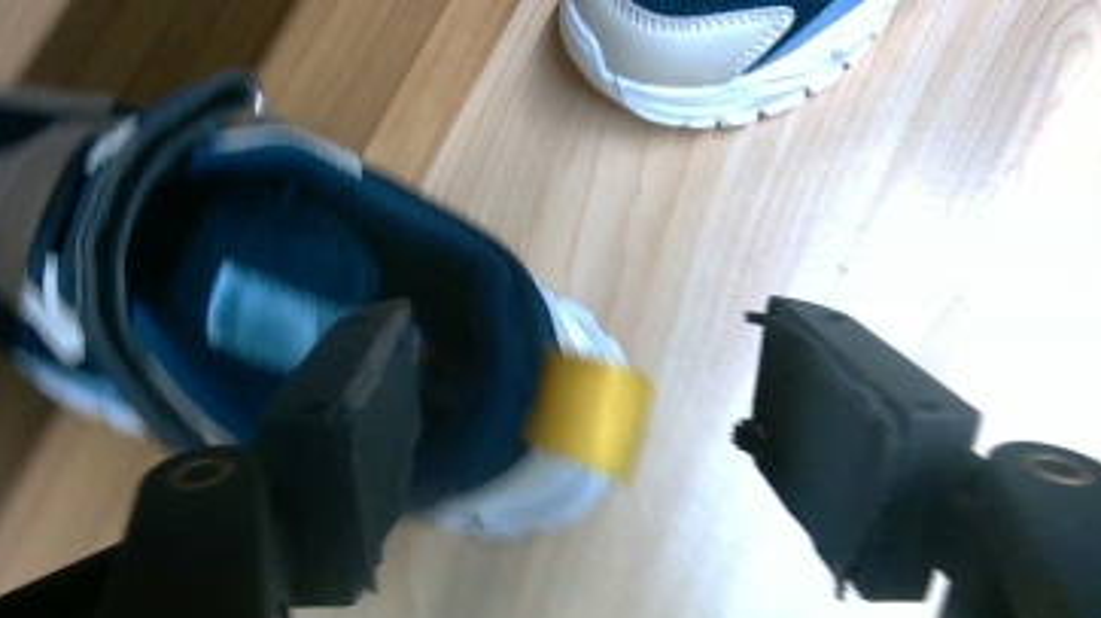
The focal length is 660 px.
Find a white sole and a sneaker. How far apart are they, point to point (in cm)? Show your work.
White sole: pixel (764, 92), depth ≈ 22.7 cm
Sneaker: pixel (698, 62), depth ≈ 21.7 cm
Difference in the image plane ≈ 2.6 cm
Depth difference = 22.7 − 21.7 = 1.0 cm
Straight-line distance = √(difference in the image plane² + depth difference²) = √(2.6² + 1.0²) = 2.8 cm
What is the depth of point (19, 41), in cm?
25.9
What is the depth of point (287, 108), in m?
0.246
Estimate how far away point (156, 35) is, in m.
0.255
